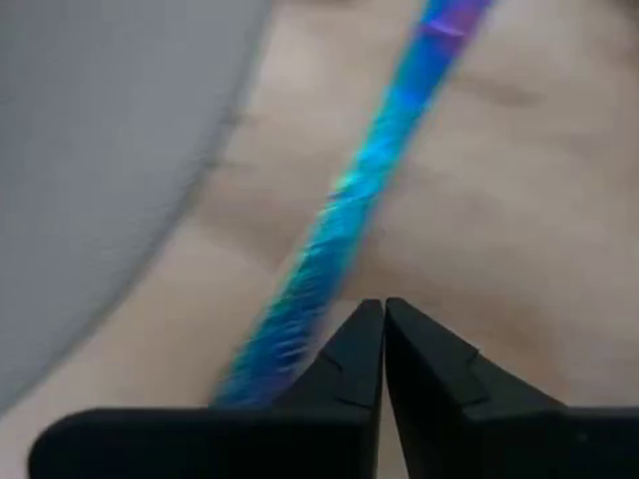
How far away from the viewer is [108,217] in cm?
11.9

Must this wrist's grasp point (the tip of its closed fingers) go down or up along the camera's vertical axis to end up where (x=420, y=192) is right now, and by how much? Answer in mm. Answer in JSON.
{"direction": "up", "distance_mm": 32}

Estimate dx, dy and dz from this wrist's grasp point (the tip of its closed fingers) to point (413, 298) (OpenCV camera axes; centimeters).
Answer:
(1.0, -0.4, 0.6)

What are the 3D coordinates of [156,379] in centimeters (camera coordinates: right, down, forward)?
(-4.3, 3.7, 11.5)

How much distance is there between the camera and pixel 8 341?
117mm

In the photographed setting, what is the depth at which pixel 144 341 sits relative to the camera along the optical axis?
115mm

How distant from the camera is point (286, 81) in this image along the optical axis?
12.1 centimetres

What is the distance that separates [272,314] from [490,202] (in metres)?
0.066

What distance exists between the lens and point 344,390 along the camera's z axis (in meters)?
0.061

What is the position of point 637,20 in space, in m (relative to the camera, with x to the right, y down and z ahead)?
(0.091, -0.063, 0.119)

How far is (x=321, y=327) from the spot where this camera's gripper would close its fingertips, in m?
0.016

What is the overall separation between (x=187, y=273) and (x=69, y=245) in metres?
0.033

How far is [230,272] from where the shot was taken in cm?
11.6

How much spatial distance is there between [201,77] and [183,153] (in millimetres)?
22

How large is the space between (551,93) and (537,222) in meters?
0.037

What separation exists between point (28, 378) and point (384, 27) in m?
0.136

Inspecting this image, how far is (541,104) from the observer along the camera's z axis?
118 mm

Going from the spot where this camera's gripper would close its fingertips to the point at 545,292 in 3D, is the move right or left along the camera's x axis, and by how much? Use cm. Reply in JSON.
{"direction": "right", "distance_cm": 4.5}

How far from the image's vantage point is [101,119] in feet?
0.399

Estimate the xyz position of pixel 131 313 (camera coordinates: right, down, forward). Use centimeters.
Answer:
(-5.0, 2.0, 11.6)

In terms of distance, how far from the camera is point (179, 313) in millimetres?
116
